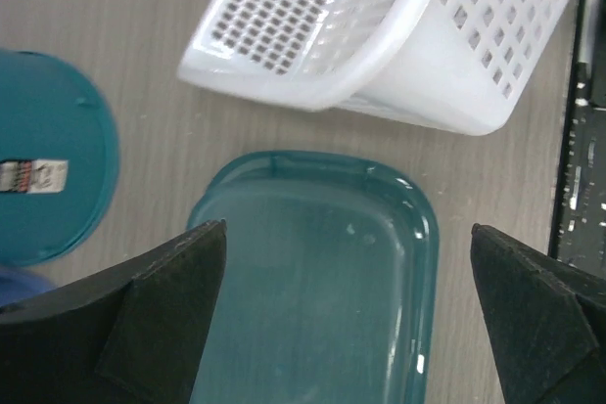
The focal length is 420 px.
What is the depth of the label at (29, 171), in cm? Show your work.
True span ≈ 3.0 cm
Edge pixels: (29, 159), (29, 193)
Apparent span = 193 − 159 = 34 px
Depth = focal length × true span ÷ apparent span = 420 × 3.0 ÷ 34 = 37.1 cm
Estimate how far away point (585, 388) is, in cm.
7.6
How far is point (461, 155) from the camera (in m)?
0.416
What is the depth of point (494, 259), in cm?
12.2
